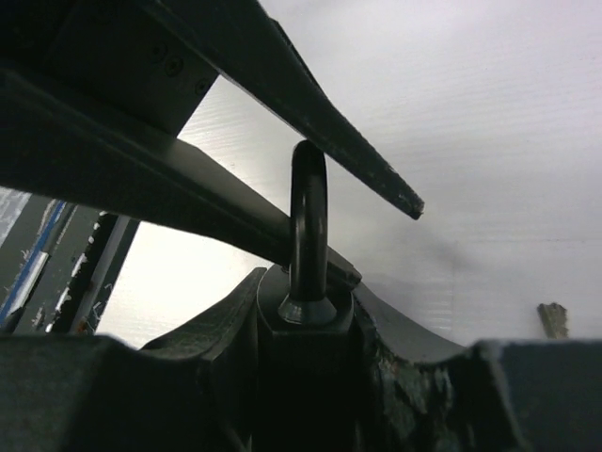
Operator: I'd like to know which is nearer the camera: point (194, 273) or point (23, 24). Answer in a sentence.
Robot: Point (23, 24) is in front.
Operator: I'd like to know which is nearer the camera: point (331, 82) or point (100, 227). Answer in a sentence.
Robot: Point (331, 82) is in front.
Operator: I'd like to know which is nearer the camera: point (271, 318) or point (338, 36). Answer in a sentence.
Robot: Point (271, 318) is in front.
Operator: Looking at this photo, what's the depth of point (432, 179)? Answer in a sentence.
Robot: It's 15.7 cm away.
